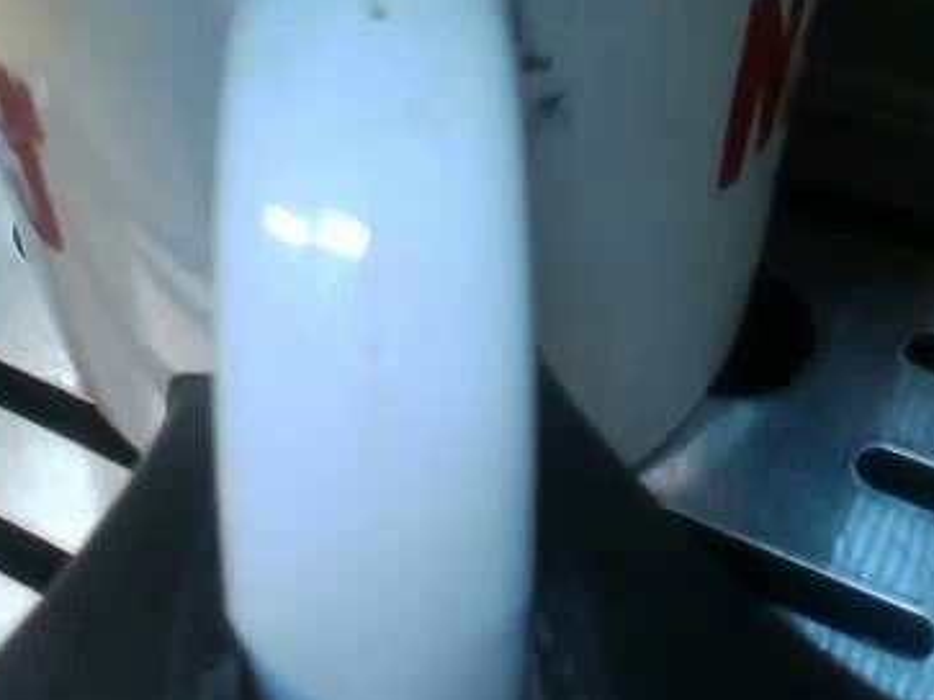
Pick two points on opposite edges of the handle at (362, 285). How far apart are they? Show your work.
Physical size ≈ 1.6 cm
Opposite edges: (217, 285), (528, 285)
Size in pixels = 528 − 217 = 311 px
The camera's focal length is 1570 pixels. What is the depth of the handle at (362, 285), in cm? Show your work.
Distance from the camera = focal length × physical size ÷ size in pixels = 1570 × 1.6 ÷ 311 = 8.1 cm
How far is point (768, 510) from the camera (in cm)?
15.4
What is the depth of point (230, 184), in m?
0.084
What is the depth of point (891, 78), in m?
0.188
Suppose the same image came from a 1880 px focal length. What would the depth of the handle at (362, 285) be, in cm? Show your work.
Distance from the camera = focal length × physical size ÷ size in pixels = 1880 × 1.6 ÷ 311 = 9.7 cm
